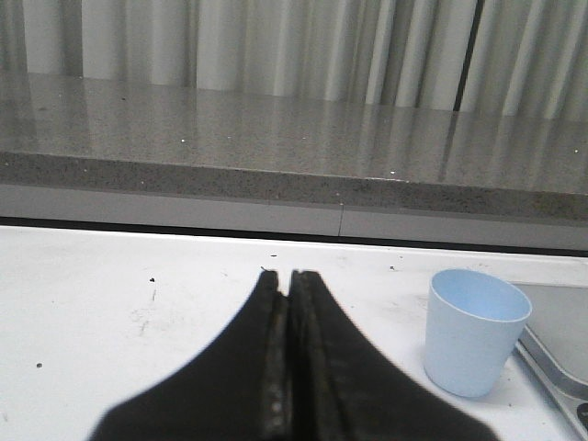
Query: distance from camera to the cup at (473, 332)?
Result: 0.338 meters.
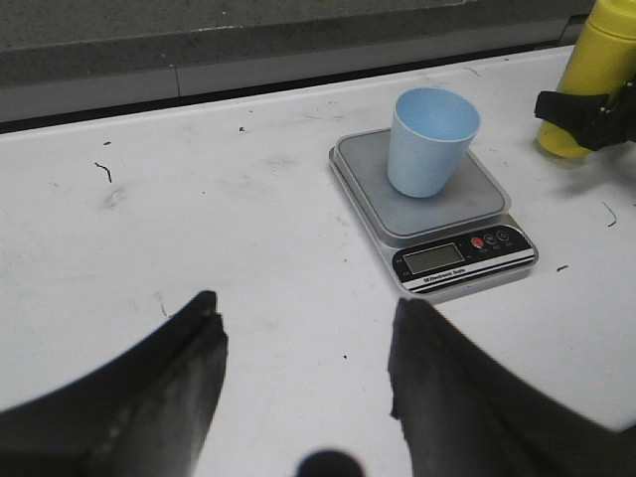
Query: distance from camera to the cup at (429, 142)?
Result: 0.403 meters.
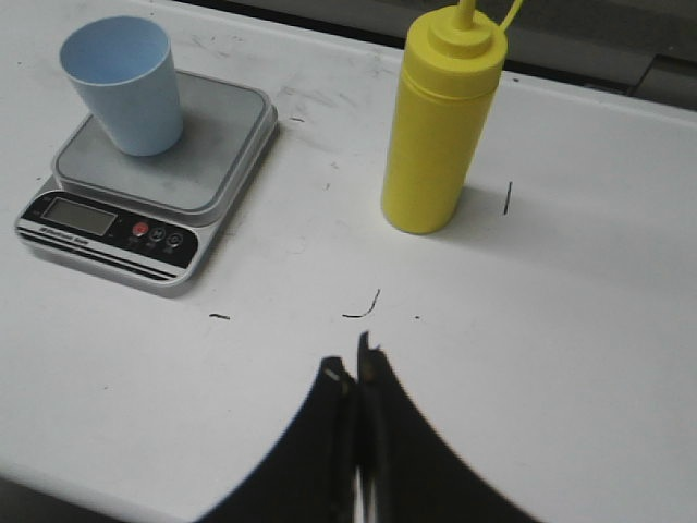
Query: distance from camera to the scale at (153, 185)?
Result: 0.419 meters.
